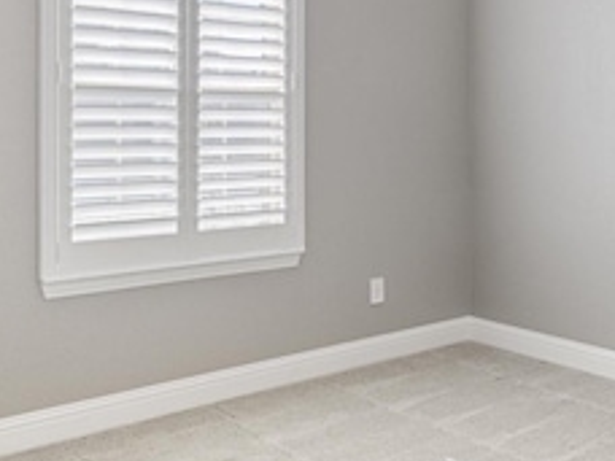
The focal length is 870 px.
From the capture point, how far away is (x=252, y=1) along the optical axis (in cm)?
371

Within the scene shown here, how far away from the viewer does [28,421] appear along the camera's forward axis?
3418 mm

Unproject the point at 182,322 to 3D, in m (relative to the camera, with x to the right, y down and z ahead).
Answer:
(-0.48, 0.36, 3.73)

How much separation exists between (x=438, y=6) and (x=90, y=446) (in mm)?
2541

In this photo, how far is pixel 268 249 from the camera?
390 centimetres

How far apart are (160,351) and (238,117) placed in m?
1.00

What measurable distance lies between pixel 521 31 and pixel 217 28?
1528 mm

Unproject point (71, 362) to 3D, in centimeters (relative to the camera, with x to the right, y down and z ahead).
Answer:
(-85, 47, 351)

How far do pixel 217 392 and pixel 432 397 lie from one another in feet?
2.94

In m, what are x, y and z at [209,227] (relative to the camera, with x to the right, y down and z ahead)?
(-0.38, -0.03, 3.72)

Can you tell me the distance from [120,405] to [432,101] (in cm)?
202

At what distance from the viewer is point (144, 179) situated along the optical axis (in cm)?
354

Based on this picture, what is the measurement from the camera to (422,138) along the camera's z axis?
14.2ft

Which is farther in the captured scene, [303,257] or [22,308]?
[303,257]

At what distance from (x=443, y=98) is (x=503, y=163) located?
46cm

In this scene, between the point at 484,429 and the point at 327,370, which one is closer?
the point at 484,429

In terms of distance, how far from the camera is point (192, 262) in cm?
369

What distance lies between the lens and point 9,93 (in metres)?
3.26

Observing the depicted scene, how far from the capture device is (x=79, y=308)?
3.50 m

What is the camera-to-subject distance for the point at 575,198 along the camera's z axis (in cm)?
395
